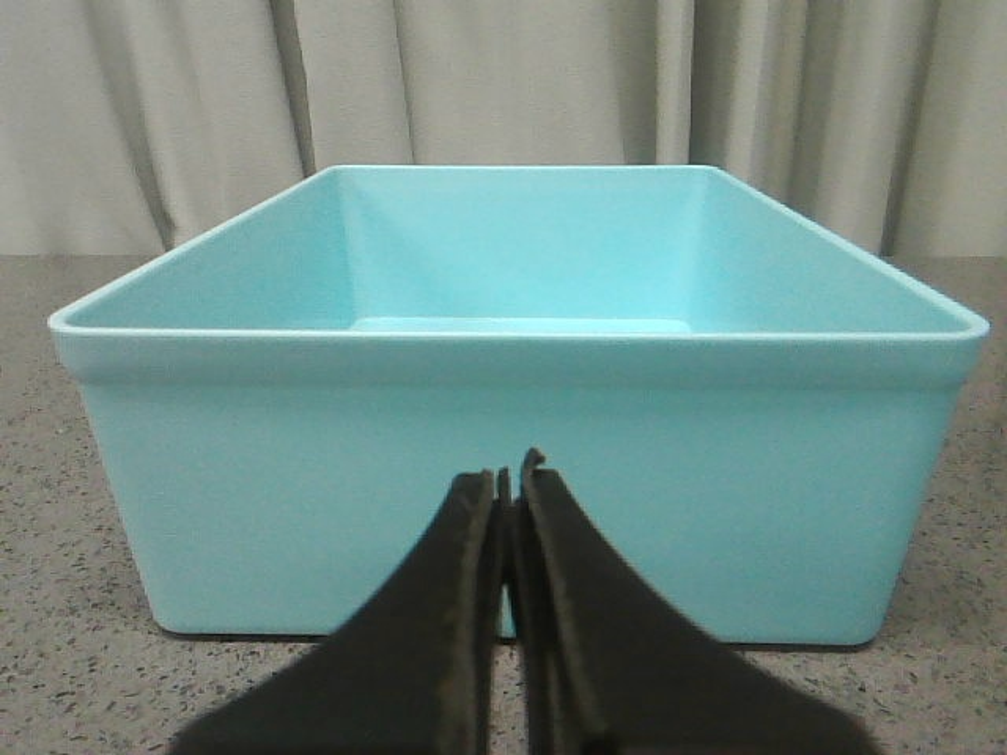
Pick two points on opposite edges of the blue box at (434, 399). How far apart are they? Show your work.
Physical size ≈ 21.9 cm
Endpoints: (82, 393), (952, 408)
Apparent size = √((952 − 82)² + (408 − 393)²) = 870 px
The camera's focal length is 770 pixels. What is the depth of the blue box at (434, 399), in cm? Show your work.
Distance = focal length × physical size ÷ apparent size = 770 × 21.9 ÷ 870 = 19.4 cm
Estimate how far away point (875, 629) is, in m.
0.23
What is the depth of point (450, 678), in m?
0.06
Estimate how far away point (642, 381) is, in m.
0.19
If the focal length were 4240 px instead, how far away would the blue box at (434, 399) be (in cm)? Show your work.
Distance = focal length × physical size ÷ apparent size = 4240 × 21.9 ÷ 870 = 106.7 cm
